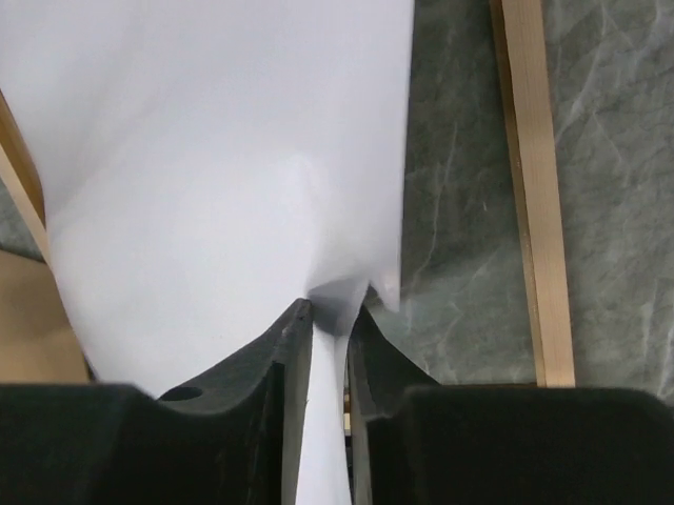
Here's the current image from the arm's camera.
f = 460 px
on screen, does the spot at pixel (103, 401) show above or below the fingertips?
below
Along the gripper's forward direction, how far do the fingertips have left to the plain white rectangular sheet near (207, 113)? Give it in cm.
13 centimeters
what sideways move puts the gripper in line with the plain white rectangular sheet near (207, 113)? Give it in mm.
68 millimeters left
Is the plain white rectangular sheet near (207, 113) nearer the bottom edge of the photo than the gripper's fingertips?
no
